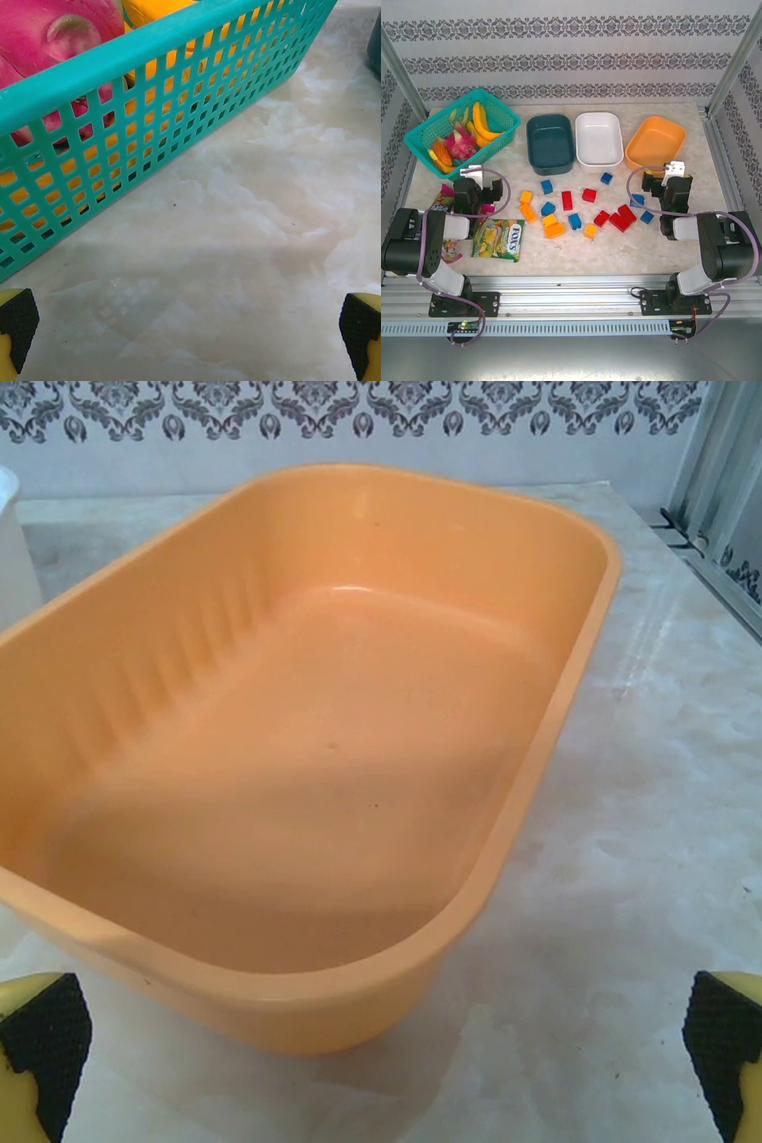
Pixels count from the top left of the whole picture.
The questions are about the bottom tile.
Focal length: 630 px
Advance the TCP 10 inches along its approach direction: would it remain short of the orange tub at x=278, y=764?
no
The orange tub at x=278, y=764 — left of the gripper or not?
yes
